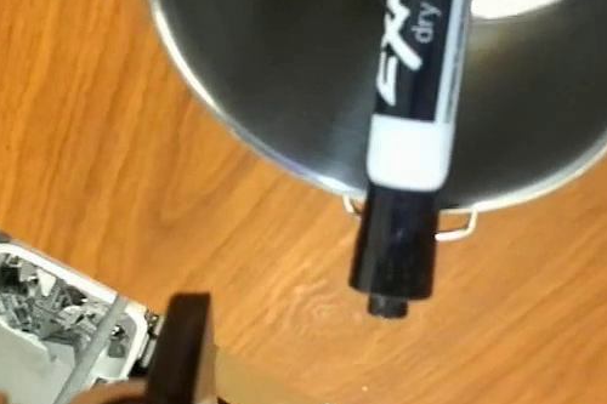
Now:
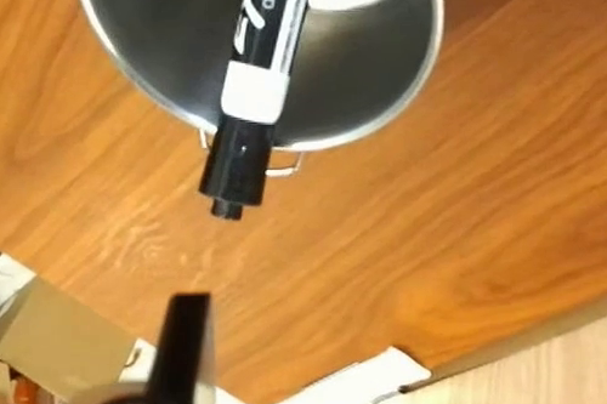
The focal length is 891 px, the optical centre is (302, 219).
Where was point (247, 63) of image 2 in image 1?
[398, 117]
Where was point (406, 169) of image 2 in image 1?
out of view
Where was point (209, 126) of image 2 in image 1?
[355, 193]
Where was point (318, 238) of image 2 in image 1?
[513, 287]
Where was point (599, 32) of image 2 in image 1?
out of view
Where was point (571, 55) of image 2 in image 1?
out of view
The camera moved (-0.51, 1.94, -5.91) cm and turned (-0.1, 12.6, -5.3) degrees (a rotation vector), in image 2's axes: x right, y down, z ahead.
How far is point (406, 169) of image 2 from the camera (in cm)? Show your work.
Same point in image 1: out of view, so can't triangulate
Depth ≈ 34.1 cm
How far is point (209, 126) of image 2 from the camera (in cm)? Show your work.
Same point in image 1: (355, 193)
Lens distortion: small
Corrected for the turn = (355, 193) rotated by (0.1, -12.6, 5.3) degrees = (160, 187)
Disparity in y = 187 - 126 = 61 px
Pixels from centre = 187 - 219 = -32 px
Depth = (focal length * move down - pixels from centre * move ahead) / disparity = (891 * 1.94 - (-32) * (-5.91)) / 61 = (1728.54 - 189.12) / 61 = 1539.42 / 61 = 25.2 cm
